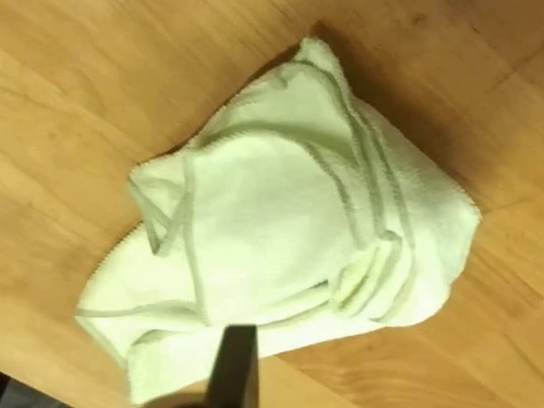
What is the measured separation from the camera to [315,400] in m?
0.476

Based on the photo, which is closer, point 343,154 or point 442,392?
point 343,154

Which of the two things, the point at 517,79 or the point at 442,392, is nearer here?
the point at 517,79

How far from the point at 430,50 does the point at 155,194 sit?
15.1cm

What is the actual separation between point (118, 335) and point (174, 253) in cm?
10.9

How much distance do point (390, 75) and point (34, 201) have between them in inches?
7.99

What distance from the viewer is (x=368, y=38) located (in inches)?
12.31

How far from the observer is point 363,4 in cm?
30.3

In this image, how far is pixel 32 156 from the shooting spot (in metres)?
0.372

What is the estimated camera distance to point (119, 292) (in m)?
0.400

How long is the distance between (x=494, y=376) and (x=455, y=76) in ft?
0.723

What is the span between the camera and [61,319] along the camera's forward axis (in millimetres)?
448

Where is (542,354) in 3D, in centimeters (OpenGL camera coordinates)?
(17.0, -9.5, -42.5)

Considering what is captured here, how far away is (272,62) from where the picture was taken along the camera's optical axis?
32.5cm

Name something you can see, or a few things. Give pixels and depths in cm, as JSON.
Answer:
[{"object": "crumpled pale yellow-green cloth", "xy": [283, 212], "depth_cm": 31.9}]

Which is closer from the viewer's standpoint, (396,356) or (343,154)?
(343,154)

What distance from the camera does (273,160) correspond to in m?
0.316

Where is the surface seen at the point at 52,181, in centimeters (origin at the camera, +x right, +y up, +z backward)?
(-11.6, 1.2, -38.1)
